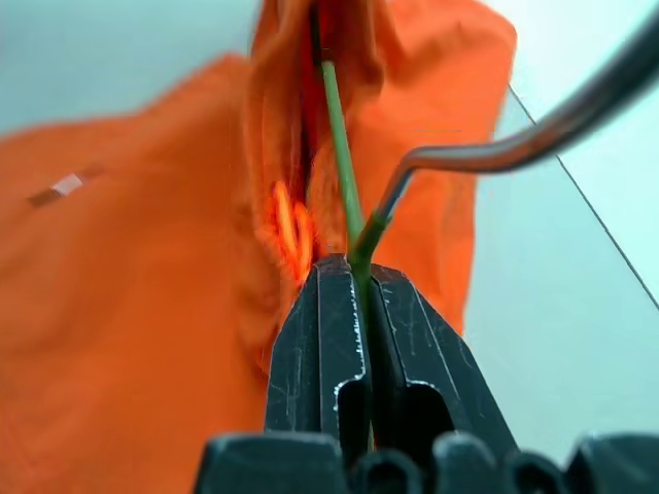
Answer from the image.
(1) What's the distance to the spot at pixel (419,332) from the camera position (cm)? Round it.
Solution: 7
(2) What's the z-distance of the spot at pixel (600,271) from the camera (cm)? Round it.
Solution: 25
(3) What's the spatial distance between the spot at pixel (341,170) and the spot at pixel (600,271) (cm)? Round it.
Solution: 22
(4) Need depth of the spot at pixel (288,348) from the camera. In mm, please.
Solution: 64
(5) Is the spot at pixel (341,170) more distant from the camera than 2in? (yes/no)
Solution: Yes
